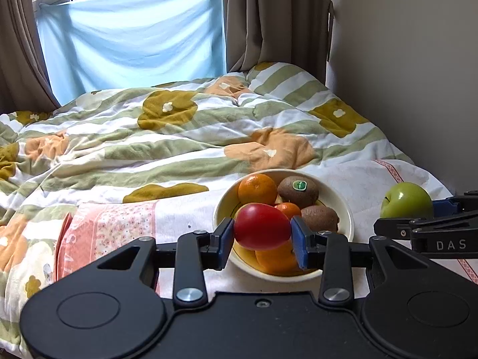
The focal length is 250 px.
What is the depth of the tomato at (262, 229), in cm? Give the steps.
Actual size ~ 2.7 cm
Opposite edges: (262, 203), (262, 250)
Size in the image = 250 - 203 = 47 px
Depth = focal length * actual size / size in the image = 250 * 2.7 / 47 = 14.4 cm
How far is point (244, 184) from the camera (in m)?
0.37
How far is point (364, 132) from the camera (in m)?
0.84
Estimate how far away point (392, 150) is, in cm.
75.9
